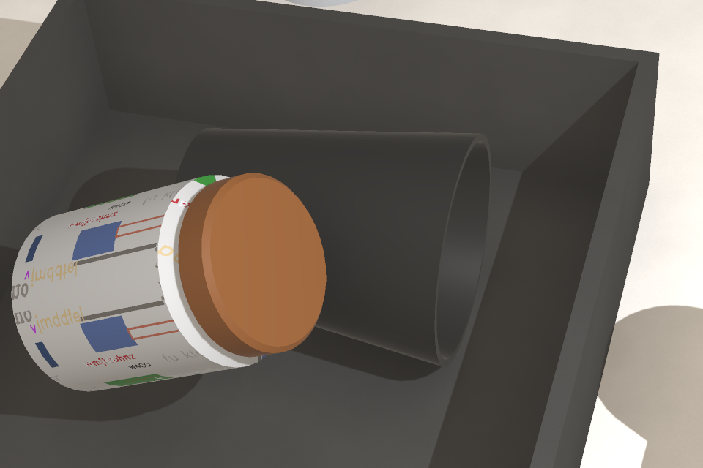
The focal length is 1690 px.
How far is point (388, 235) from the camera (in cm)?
61.7
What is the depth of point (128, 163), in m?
0.769
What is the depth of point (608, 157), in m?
0.726
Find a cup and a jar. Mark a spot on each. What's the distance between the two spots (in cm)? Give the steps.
Cup: pixel (378, 224), depth ~ 61.9 cm
Jar: pixel (169, 283), depth ~ 56.8 cm
Difference across the image ~ 7.4 cm
Depth difference = 61.9 - 56.8 = 5.1 cm
Total distance = sqrt(difference across the image**2 + depth difference**2) = sqrt(7.4**2 + 5.1**2) = 9.0 cm
